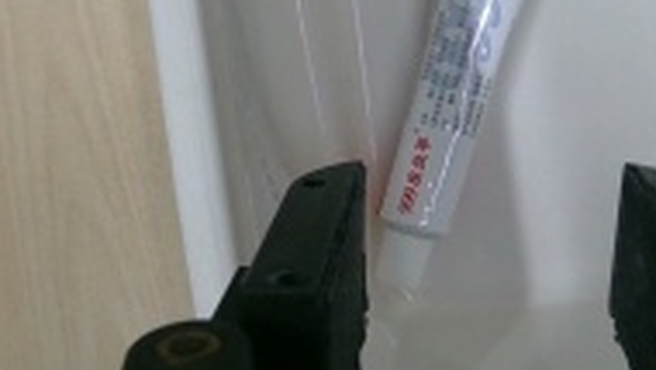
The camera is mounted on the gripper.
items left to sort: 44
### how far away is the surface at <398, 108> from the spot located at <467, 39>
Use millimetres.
About 30 mm.

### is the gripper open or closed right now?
open

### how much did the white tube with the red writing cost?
i can't tell the price from this photo.

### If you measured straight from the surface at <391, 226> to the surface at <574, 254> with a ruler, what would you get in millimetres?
About 58 mm, straight-line.

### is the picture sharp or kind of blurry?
kind of blurry

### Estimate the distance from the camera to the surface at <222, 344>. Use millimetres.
It's 71 mm away.

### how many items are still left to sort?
there are 44 items left to sort.

